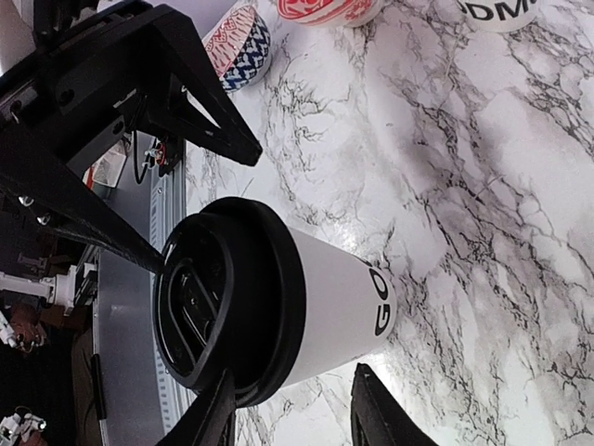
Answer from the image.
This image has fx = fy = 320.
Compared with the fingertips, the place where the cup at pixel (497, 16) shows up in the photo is higher.
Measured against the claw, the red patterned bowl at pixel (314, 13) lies right.
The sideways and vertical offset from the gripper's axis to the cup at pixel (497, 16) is 5 in to the right and 6 in up.
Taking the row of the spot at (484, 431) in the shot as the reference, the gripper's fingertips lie above it.
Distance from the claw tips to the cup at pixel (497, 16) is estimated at 9 in.
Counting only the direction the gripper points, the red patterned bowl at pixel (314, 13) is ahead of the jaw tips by 8 in.
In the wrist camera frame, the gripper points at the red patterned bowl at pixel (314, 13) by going up.
